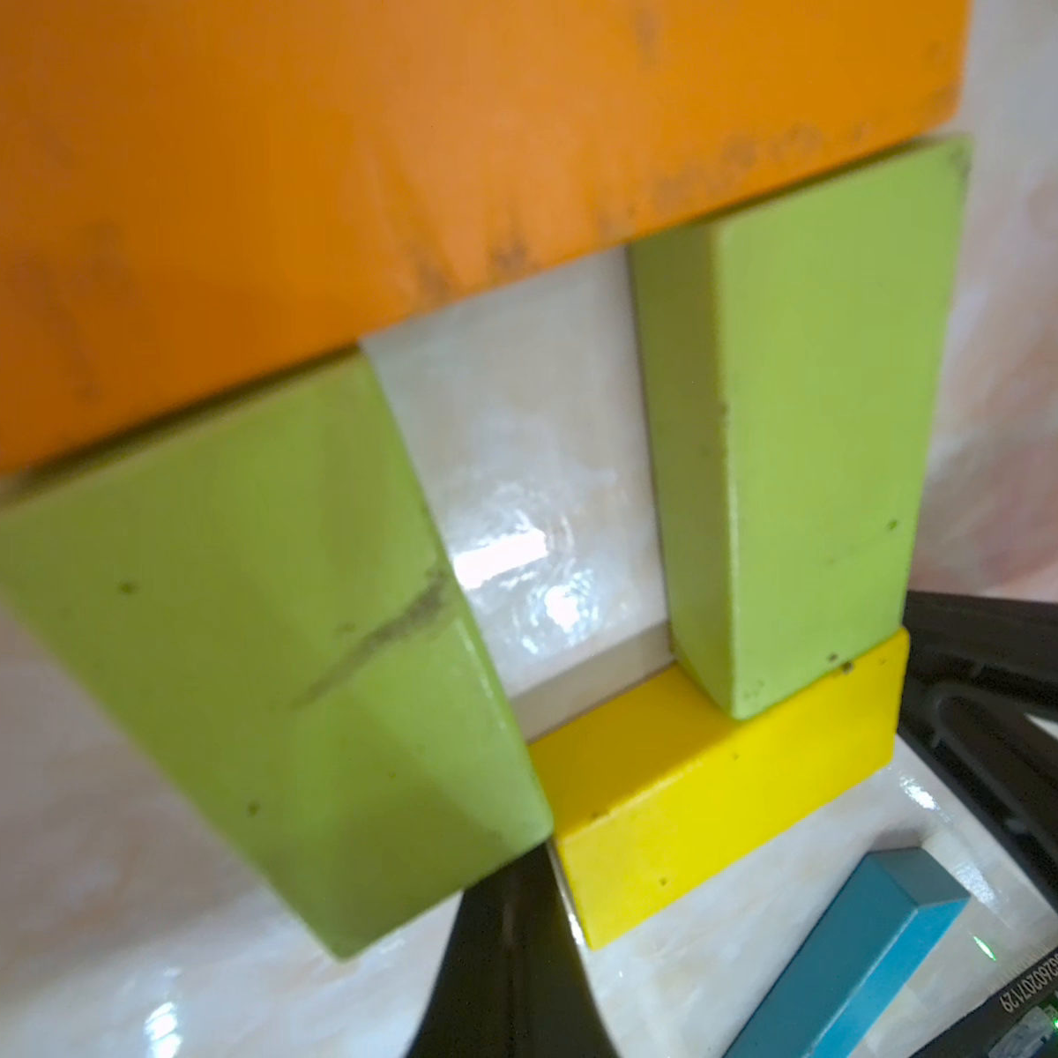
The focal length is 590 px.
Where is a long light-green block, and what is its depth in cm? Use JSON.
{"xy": [796, 295], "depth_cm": 5.4}
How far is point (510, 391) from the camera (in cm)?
6.3
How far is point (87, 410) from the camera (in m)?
0.038
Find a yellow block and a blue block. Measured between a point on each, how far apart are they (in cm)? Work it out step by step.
Yellow block: at (673, 784), depth: about 7.9 cm
Blue block: at (878, 931), depth: about 14.7 cm
Offset in the image plane: about 9.4 cm
Depth offset = 14.7 - 7.9 = 6.8 cm
Straight-line distance = sqrt(offset in the image plane^2 + depth offset^2) = sqrt(9.4^2 + 6.8^2) = 11.6 cm
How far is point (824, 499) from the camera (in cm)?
6.7
